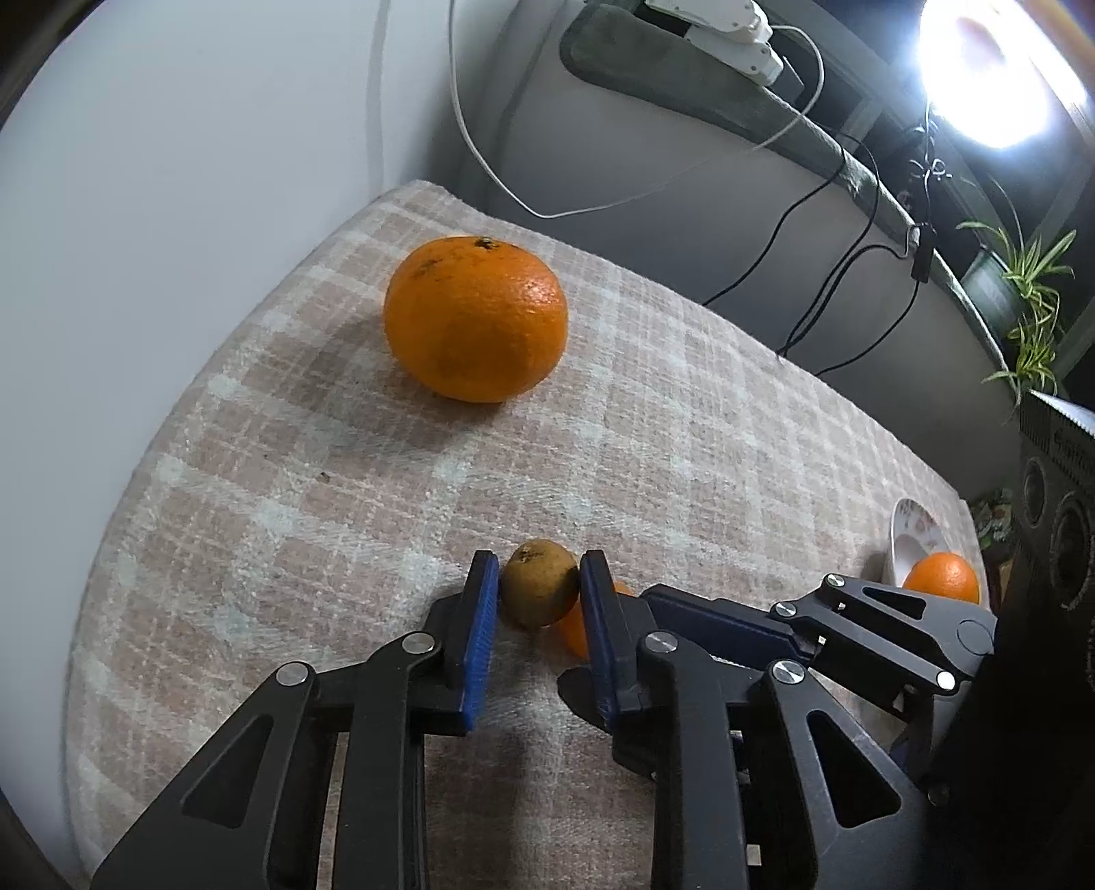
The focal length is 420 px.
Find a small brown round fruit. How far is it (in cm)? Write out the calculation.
Position in the image: (538, 585)
Opposite edges: (515, 623), (563, 547)
Apparent size = sqrt((563 - 515)**2 + (623 - 547)**2) = 90 px
Actual size ~ 2.8 cm
Depth = focal length * actual size / apparent size = 420 * 2.8 / 90 = 13.1 cm
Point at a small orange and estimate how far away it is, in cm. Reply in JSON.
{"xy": [473, 310], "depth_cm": 13.1}
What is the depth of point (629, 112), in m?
0.288
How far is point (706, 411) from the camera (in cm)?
22.2
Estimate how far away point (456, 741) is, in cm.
9.9
